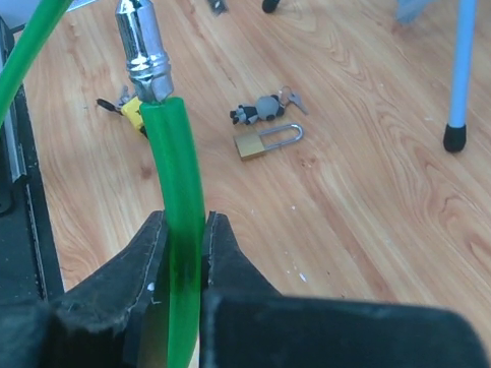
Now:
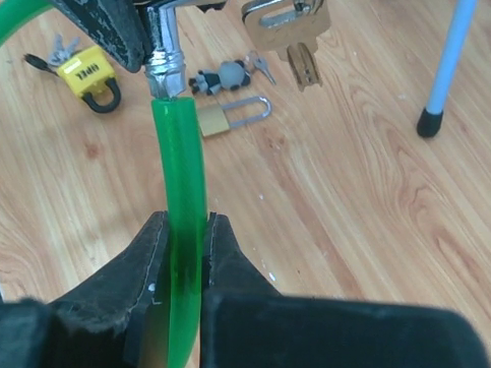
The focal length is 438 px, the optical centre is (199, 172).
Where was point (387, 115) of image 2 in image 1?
[415, 135]
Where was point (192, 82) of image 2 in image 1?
[233, 114]
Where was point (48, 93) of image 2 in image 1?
[114, 129]
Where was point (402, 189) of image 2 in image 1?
[431, 199]
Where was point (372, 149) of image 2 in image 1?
[400, 165]
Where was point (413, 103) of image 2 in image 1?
[440, 123]
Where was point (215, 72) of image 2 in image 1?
[252, 105]
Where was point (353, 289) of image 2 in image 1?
[383, 290]
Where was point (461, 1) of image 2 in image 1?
[459, 21]
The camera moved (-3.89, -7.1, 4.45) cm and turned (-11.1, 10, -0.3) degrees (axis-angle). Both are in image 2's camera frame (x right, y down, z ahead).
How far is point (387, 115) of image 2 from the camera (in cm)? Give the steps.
In image 1: (415, 135)
Lens distortion: small
Without the rotation = (415, 135) rotated by (11.1, -10, 0.3) degrees = (332, 53)
Disparity in y = 53 - 115 = -62 px
Pixels from centre = 53 - 172 = -119 px
Depth = (focal length * move down - pixels from centre * move ahead) / disparity = (438 * (-7.1) - (-119) * 4.45) / (-62) = (-3109.8 - (-529.55)) / (-62) = -2580.25 / (-62) = 41.6 cm
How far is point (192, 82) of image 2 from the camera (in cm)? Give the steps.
In image 1: (233, 114)
Lens distortion: small
Without the rotation = (233, 114) rotated by (11.1, -10, 0.3) degrees = (156, 24)
Disparity in y = 24 - 82 = -58 px
Pixels from centre = 24 - 172 = -148 px
Depth = (focal length * move down - pixels from centre * move ahead) / disparity = (438 * (-7.1) - (-148) * 4.45) / (-58) = (-3109.8 - (-658.6)) / (-58) = -2451.2 / (-58) = 42.3 cm
